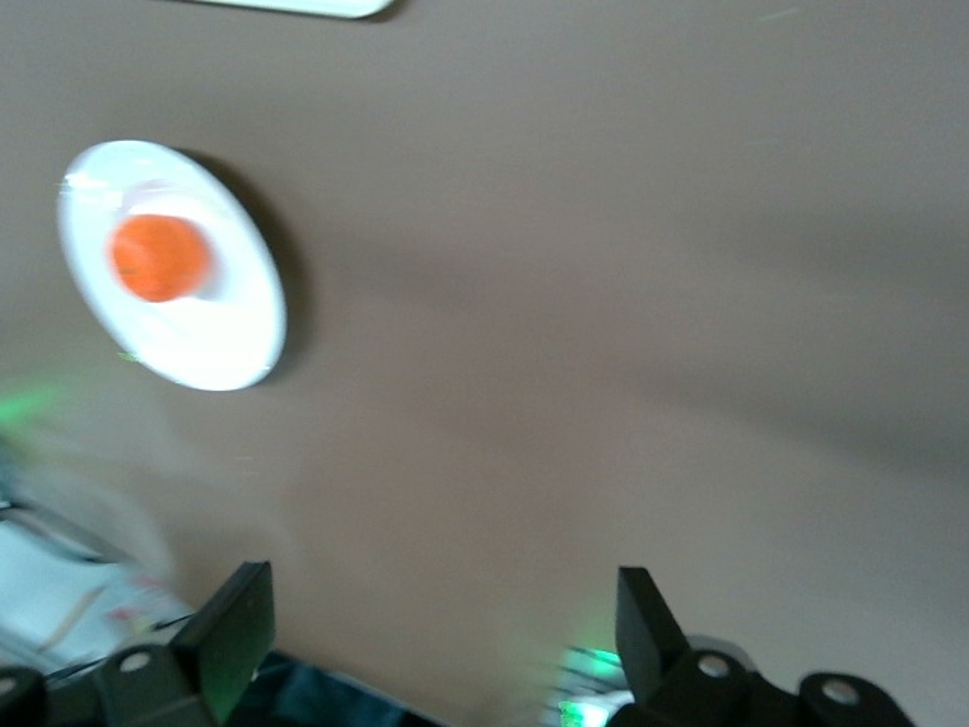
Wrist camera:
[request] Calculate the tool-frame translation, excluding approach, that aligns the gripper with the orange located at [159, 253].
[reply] It's 25 cm left and 11 cm up.
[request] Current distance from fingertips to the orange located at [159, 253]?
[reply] My estimate: 42 cm.
